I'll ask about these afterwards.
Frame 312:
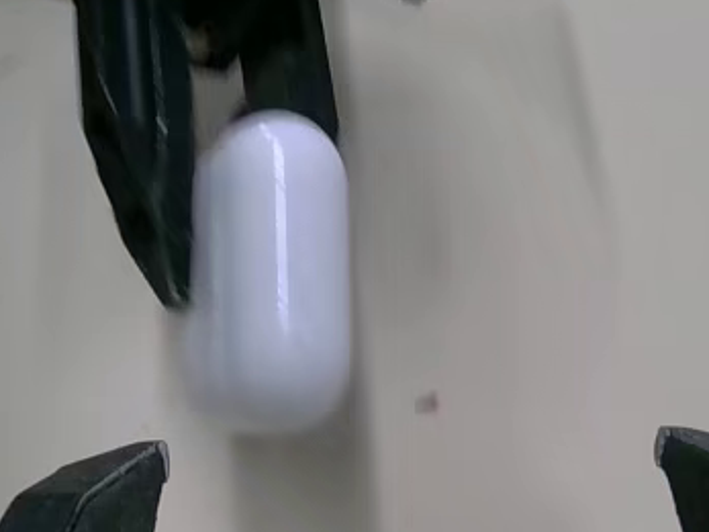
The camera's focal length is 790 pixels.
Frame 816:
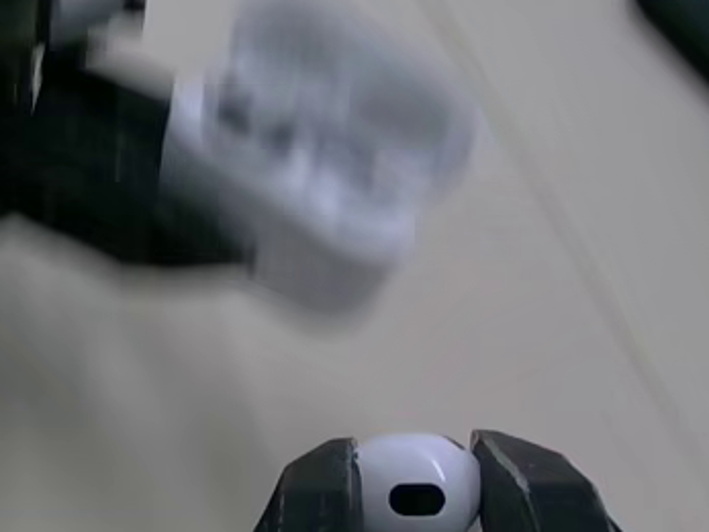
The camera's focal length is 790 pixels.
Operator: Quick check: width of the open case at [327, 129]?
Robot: 0.047 m.
